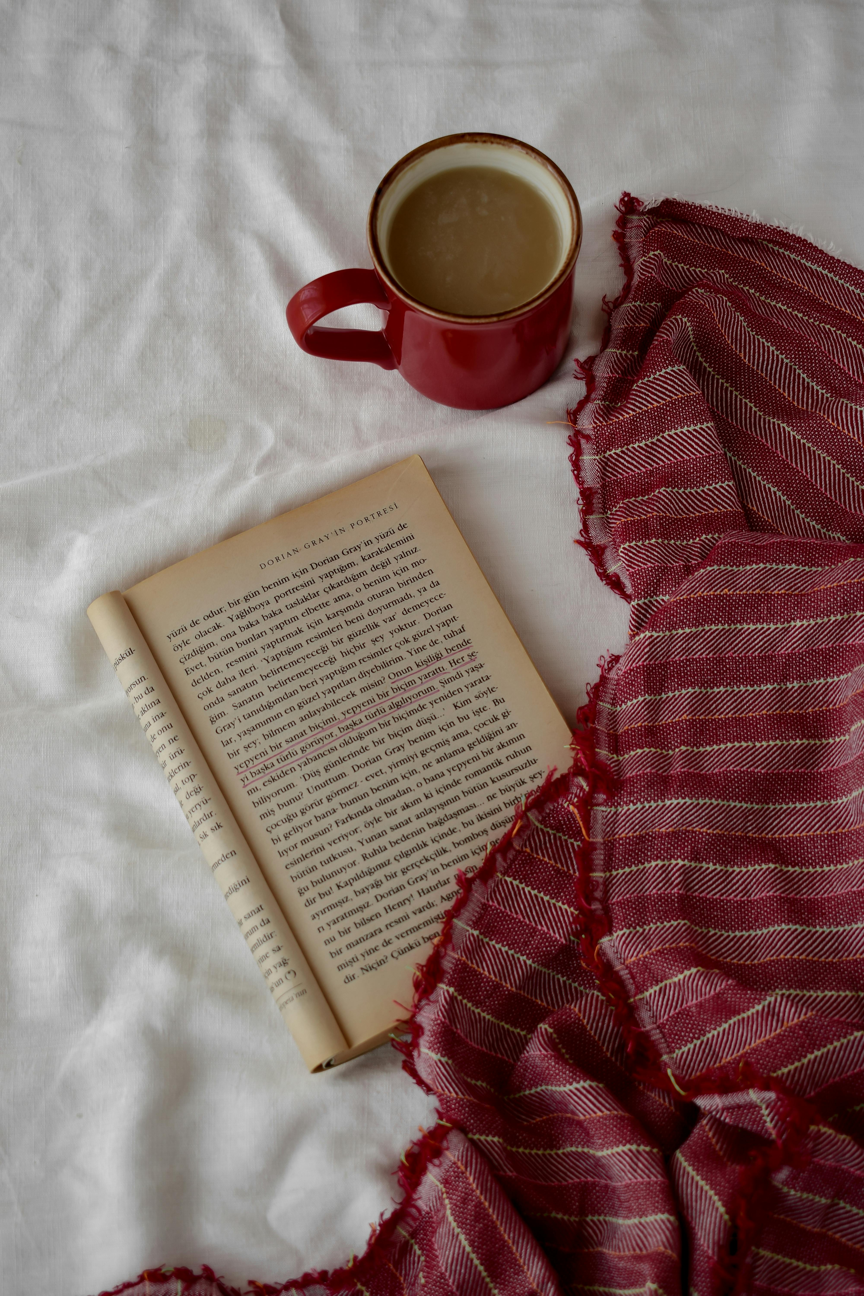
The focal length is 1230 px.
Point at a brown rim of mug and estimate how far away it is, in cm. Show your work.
Pixel: (473, 139)
Opposite edges: (367, 229), (579, 224)
Size in the image = √((579 − 367)² + (229 − 224)²) = 212 px
Actual size ≈ 7.8 cm
Depth = focal length × actual size ÷ size in the image = 1230 × 7.8 ÷ 212 = 45.3 cm
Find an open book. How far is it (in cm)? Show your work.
Pixel: (337, 736)
Opposite edges: (321, 503), (358, 1052)
Size in the image = √((358 − 321)² + (1052 − 503)²) = 550 px
Actual size ≈ 21.0 cm
Depth = focal length × actual size ÷ size in the image = 1230 × 21.0 ÷ 550 = 47.0 cm
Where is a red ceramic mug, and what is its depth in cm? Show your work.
Pixel: (443, 334)
Opposite edges: (373, 363), (567, 181)
Size in the image = √((567 − 373)² + (363 − 181)²) = 266 px
Actual size ≈ 10.0 cm
Depth = focal length × actual size ÷ size in the image = 1230 × 10.0 ÷ 266 = 46.2 cm
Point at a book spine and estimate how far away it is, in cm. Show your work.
Pixel: (219, 836)
Opposite edges: (102, 595), (328, 1061)
Size in the image = √((328 − 102)² + (1061 − 595)²) = 518 px
Actual size ≈ 19.2 cm
Depth = focal length × actual size ÷ size in the image = 1230 × 19.2 ÷ 518 = 45.6 cm
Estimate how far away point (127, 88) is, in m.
0.554
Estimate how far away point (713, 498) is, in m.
0.481
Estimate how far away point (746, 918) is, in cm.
43.0
